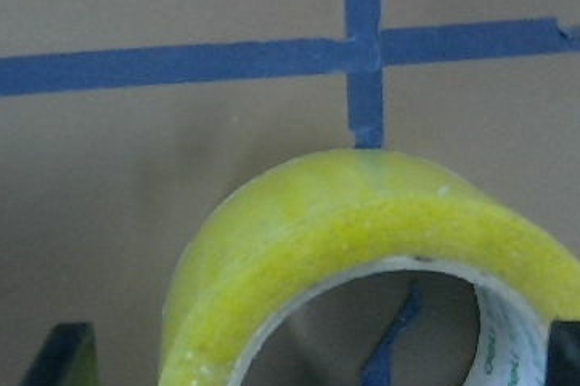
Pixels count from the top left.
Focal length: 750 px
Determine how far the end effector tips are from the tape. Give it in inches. about 1.0 inches
